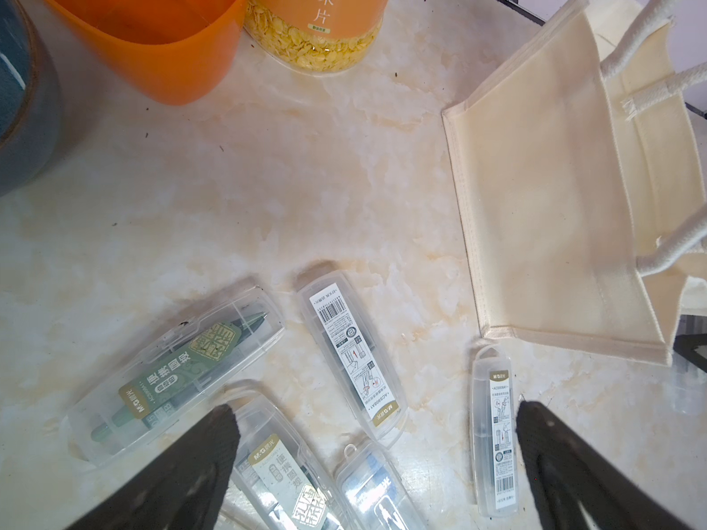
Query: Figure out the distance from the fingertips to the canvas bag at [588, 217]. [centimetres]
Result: About 19.8 centimetres
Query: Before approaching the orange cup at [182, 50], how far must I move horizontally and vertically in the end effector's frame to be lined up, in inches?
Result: Left by 4.5 inches / up by 4.3 inches
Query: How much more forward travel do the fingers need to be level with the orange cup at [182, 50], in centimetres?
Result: About 14.7 centimetres
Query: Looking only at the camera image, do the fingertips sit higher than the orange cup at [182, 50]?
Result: No
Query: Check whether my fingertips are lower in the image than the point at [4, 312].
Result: Yes
